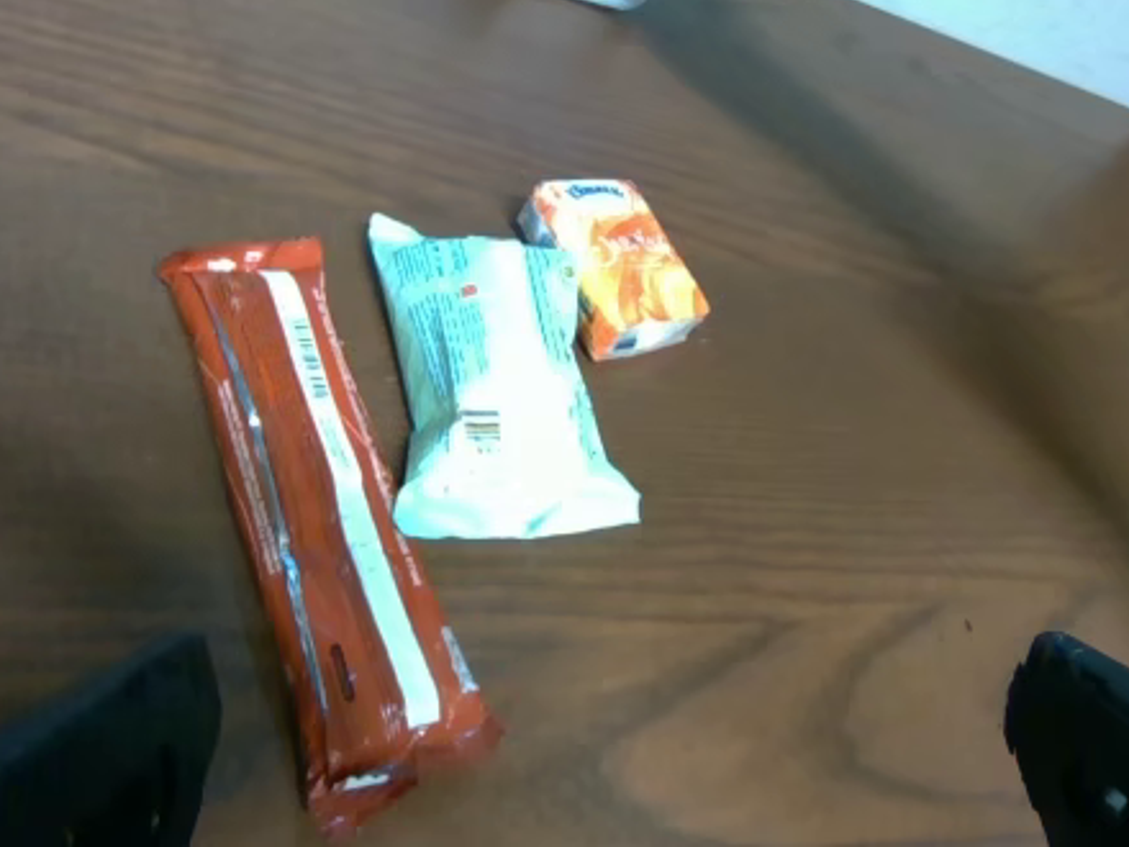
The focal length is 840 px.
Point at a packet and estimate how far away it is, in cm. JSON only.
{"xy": [514, 478], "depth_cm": 24.9}
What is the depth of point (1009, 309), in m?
0.528
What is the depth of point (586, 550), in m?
0.284
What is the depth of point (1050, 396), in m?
0.489
